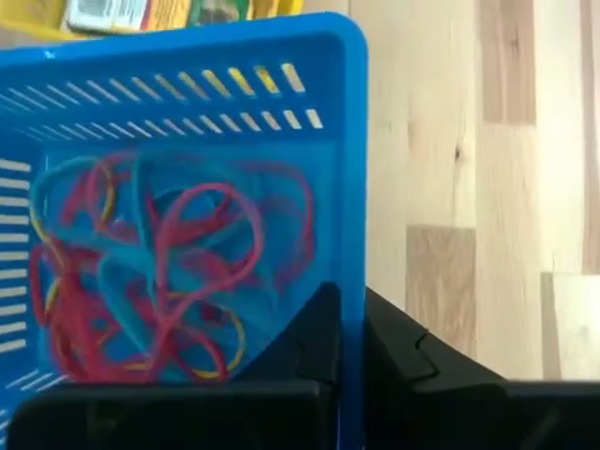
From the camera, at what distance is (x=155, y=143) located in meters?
0.192

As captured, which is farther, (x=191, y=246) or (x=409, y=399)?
(x=191, y=246)

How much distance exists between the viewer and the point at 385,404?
6.9cm

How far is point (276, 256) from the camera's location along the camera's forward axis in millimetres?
183

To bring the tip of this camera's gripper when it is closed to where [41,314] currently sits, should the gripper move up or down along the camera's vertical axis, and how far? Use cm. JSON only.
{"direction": "down", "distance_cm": 2.6}

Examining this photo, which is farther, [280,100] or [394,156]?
[394,156]

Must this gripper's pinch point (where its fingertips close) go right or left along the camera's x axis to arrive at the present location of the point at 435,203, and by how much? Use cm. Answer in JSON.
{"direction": "right", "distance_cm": 7.7}

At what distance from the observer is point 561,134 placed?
275 millimetres

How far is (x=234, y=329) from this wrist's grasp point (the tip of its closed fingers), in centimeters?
9.1

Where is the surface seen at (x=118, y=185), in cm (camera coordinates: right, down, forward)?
(-8.9, -1.9, 19.9)

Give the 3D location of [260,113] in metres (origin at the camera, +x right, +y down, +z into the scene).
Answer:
(-0.015, -0.042, 0.153)

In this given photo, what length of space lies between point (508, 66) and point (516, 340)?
187 millimetres

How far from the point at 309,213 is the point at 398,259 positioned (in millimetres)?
102

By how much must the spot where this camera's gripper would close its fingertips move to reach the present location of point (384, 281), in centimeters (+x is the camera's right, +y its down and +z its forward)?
(4.1, 1.6, 14.7)

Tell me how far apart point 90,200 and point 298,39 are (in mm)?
145

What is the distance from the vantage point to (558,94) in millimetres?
279

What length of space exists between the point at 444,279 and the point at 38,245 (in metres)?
0.236

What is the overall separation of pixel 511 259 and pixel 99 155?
0.253 metres

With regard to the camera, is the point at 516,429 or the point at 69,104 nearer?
the point at 516,429

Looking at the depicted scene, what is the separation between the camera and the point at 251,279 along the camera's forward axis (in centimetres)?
18.5

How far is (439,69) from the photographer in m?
0.278

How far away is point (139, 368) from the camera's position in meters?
0.193

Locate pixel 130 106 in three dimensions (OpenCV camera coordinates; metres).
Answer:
(-0.062, -0.043, 0.150)

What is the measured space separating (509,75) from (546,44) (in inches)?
1.52

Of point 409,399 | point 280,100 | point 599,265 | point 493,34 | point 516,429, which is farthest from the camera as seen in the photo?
point 493,34

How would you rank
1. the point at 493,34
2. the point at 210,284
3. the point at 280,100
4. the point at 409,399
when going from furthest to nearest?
the point at 493,34
the point at 210,284
the point at 280,100
the point at 409,399

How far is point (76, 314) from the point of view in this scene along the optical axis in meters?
0.201
